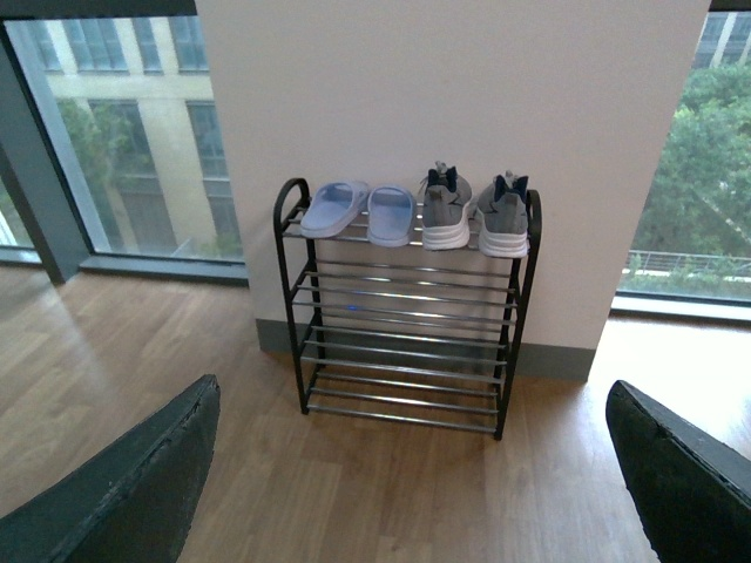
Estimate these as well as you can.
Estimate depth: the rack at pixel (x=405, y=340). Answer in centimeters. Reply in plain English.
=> The rack at pixel (x=405, y=340) appears at a camera distance of 122.6 cm.
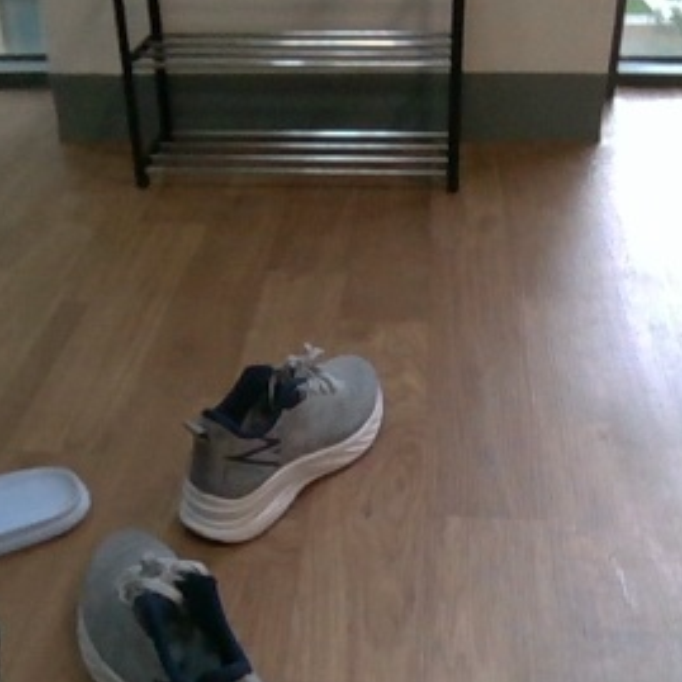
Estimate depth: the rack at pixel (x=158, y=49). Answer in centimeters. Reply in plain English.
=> The rack at pixel (x=158, y=49) appears at a camera distance of 163.4 cm.
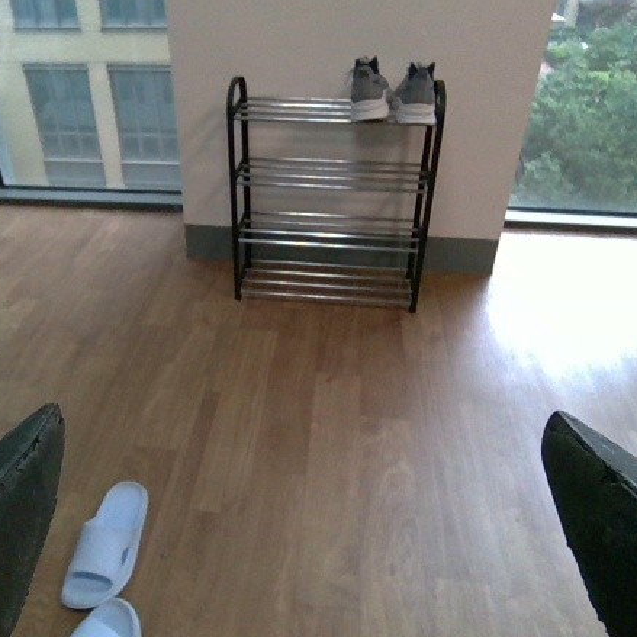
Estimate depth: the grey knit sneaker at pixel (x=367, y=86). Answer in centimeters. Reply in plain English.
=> The grey knit sneaker at pixel (x=367, y=86) appears at a camera distance of 130.2 cm.
